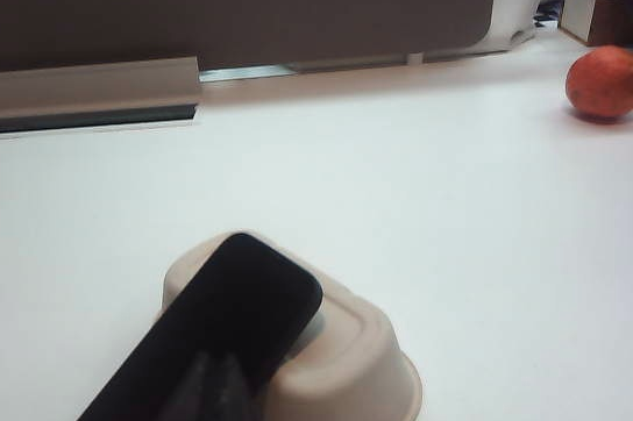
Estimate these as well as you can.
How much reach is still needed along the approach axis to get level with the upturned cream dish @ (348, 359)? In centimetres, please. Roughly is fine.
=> About 12cm.
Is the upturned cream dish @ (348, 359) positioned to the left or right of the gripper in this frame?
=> For the upturned cream dish @ (348, 359), it's right.
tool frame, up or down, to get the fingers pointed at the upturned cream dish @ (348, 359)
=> It's down in the gripper's frame.
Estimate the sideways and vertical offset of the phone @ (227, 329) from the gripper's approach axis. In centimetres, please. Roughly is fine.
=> Shift 2cm left and 15cm down.
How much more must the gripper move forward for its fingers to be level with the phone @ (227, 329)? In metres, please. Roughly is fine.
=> About 0.14m.
